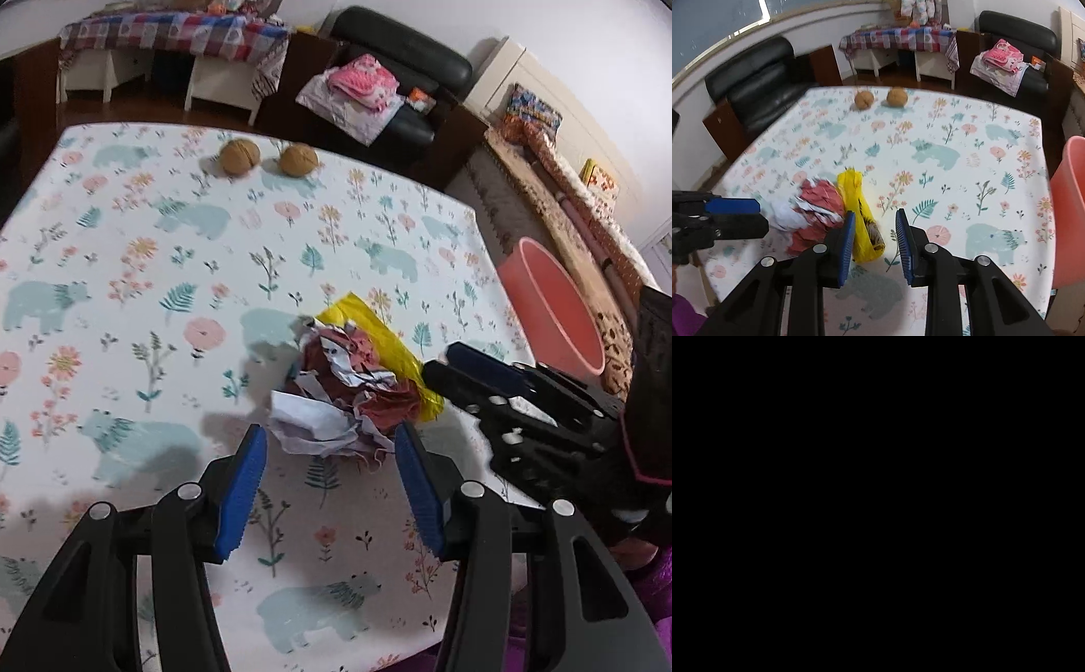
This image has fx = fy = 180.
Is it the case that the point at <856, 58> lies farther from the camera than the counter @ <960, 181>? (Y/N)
Y
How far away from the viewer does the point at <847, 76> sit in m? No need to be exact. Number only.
1.98
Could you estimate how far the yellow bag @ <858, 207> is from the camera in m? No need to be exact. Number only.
0.15
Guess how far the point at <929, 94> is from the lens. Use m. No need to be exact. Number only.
0.30
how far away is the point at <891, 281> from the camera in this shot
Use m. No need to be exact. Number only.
0.12
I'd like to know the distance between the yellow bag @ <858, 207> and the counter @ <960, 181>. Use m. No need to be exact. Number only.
0.11
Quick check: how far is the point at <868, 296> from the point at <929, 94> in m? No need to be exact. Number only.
0.32
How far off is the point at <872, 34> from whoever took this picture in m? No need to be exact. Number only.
1.37
